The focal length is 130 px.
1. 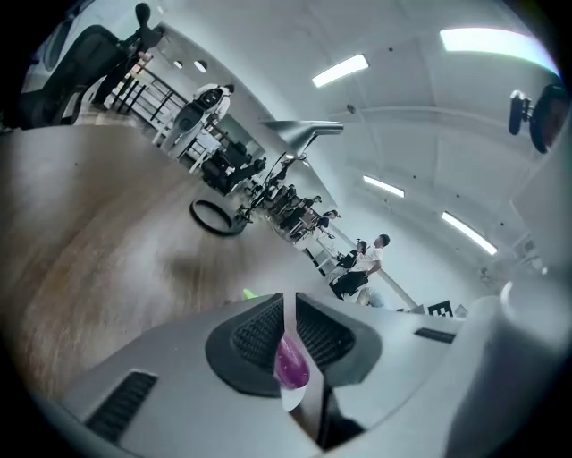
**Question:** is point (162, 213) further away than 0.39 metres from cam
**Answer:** No.

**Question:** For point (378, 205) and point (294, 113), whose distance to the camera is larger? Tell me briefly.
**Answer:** point (378, 205)

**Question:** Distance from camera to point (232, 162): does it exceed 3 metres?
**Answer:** No.

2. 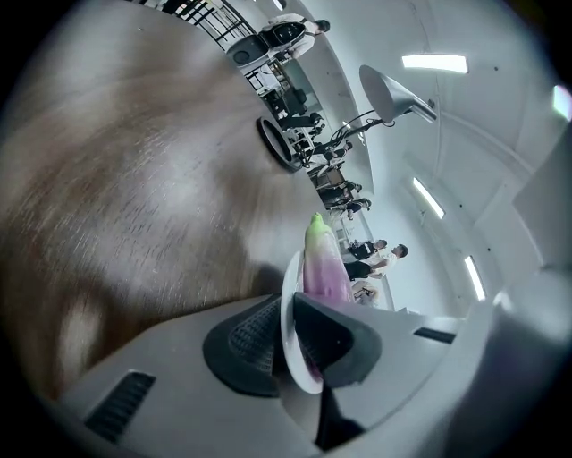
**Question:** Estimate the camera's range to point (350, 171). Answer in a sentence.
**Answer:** I'd estimate 4.14 metres.

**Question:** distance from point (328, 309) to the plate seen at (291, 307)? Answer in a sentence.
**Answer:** It comes to 0.04 metres.

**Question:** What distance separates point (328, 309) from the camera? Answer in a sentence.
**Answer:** I'd estimate 0.08 metres.

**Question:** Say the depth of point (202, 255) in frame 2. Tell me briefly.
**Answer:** About 0.08 metres.

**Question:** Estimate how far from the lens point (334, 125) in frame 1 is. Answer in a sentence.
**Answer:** That's 0.39 metres.

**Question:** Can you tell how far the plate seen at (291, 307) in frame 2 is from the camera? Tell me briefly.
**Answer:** Somewhere near 0.10 metres.

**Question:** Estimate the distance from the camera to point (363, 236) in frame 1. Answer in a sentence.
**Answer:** Its depth is about 3.83 metres.

